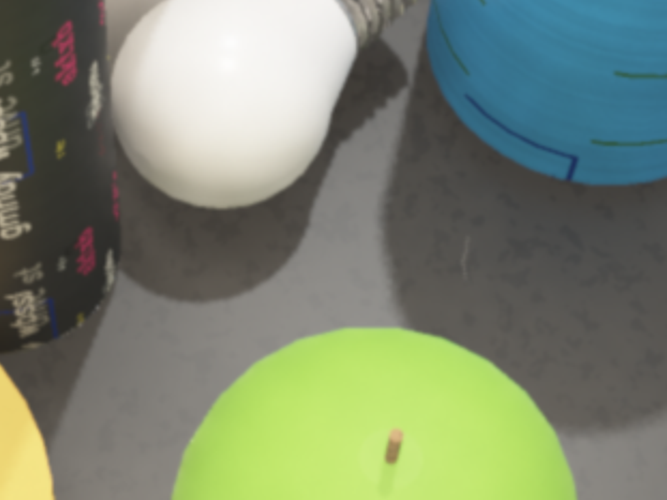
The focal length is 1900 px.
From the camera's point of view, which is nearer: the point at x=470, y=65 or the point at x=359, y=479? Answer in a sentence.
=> Pretty sure it's the point at x=359, y=479.
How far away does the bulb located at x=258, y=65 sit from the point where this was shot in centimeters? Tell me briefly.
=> Roughly 39.6 cm from the viewpoint.
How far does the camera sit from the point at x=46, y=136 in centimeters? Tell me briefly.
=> Looks like 34.1 cm.
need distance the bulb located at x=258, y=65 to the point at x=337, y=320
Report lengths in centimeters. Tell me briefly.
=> About 6.2 cm apart.
